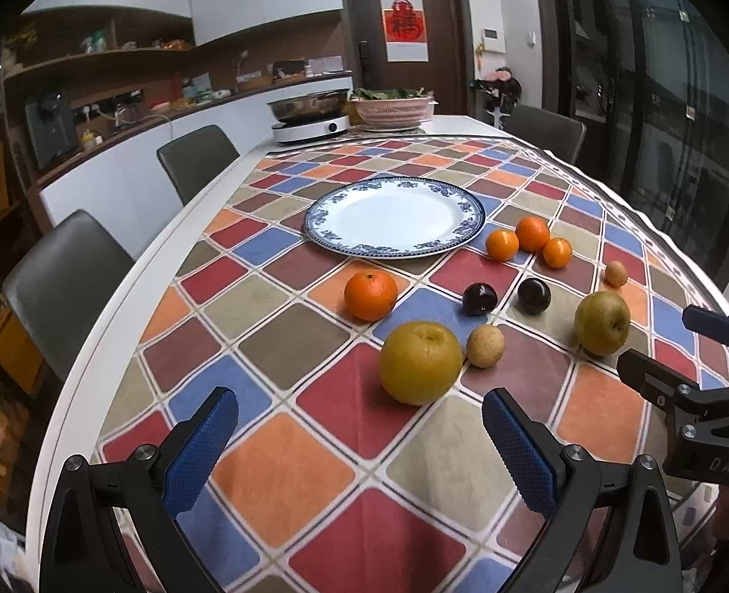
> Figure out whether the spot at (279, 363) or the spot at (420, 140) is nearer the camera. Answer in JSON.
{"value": "spot at (279, 363)"}
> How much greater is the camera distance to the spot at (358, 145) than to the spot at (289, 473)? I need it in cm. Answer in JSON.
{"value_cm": 53.1}
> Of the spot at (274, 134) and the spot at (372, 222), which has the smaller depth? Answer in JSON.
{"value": "spot at (372, 222)"}
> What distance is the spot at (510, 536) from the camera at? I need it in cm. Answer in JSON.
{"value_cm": 10.2}
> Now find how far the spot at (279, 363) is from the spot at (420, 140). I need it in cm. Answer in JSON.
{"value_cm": 68.0}
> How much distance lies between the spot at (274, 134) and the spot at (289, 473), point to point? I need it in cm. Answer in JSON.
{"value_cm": 91.0}
